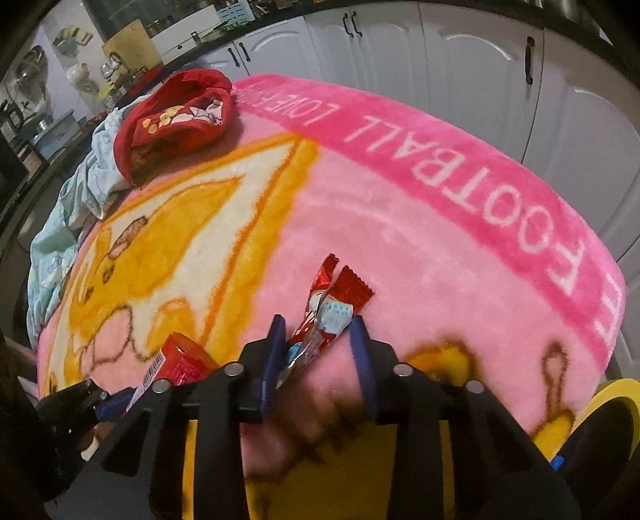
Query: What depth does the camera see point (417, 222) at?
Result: 0.143m
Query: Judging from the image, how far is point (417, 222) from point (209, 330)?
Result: 0.149m
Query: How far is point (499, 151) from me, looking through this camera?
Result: 0.155m
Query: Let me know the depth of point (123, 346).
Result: 0.158m
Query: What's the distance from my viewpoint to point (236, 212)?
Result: 0.193m
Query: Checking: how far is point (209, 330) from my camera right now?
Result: 0.144m
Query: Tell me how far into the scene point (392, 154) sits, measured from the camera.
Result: 0.180m
